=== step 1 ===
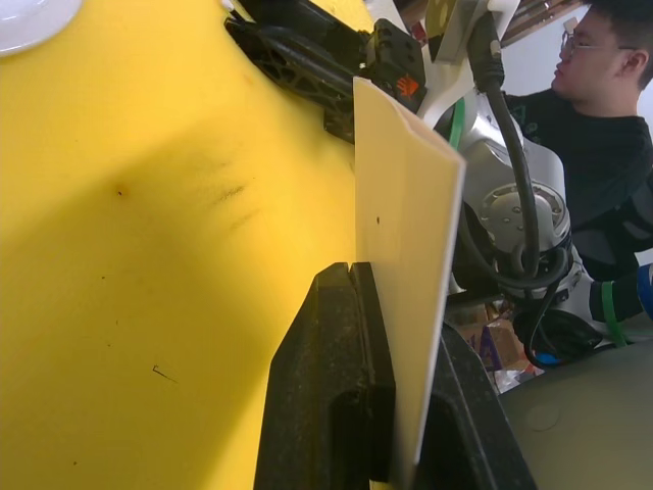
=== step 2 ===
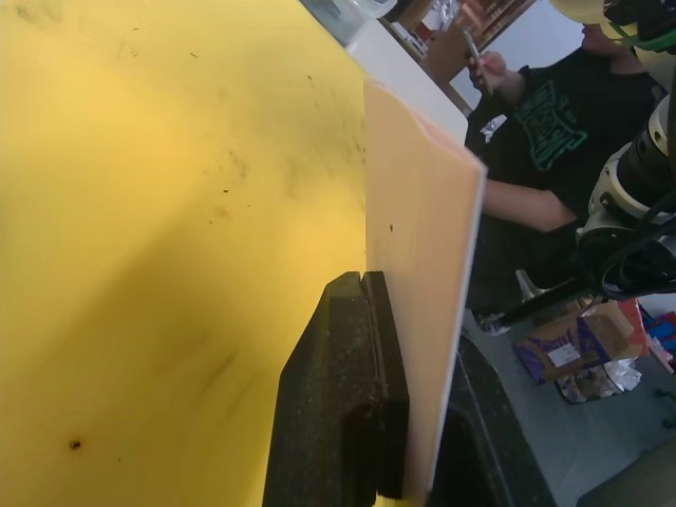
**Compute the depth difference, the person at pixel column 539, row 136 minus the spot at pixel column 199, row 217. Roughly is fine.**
~0.78 metres

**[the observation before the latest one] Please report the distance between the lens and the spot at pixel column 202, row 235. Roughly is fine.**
~0.13 metres

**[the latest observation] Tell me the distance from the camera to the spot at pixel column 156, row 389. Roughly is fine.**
~0.12 metres

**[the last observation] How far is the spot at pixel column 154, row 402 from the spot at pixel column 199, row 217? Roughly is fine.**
~0.07 metres

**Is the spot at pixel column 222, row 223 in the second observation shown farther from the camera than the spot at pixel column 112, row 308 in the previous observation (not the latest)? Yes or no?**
Yes

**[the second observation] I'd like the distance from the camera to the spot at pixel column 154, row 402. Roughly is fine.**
~0.12 metres

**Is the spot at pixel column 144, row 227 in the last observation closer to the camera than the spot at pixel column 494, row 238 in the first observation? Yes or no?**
Yes

